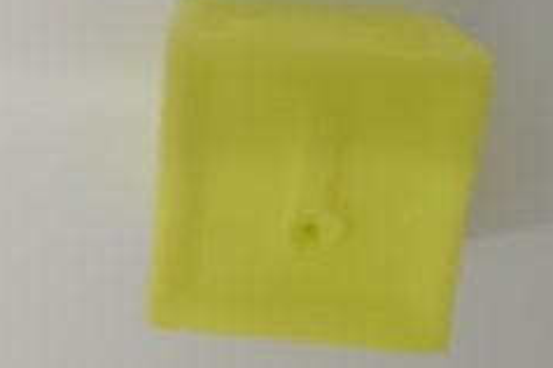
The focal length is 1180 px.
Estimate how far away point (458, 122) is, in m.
0.204
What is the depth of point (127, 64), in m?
0.250
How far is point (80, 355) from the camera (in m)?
0.269
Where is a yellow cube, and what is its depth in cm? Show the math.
Location: (323, 124)
Endpoints: (162, 158), (469, 186)
Apparent span = √((469 - 162)² + (186 - 158)²) = 308 px
True span ≈ 5.4 cm
Depth = focal length · true span / apparent span = 1180 · 5.4 / 308 = 20.7 cm
